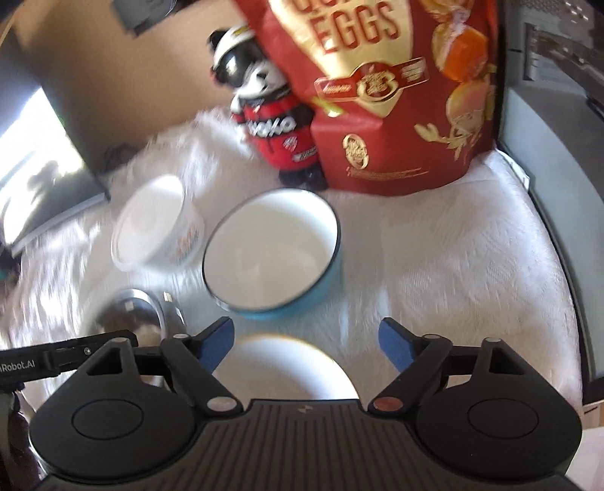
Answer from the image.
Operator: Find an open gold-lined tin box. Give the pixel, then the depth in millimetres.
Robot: There isn't an open gold-lined tin box in this view.
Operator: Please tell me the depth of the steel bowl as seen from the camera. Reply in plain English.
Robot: 309 mm or so.
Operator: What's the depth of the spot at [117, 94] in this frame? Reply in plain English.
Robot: Looks like 372 mm.
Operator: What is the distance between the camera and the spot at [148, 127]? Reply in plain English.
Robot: That's 438 mm.
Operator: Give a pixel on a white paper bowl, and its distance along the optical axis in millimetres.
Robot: [154, 226], 389 mm
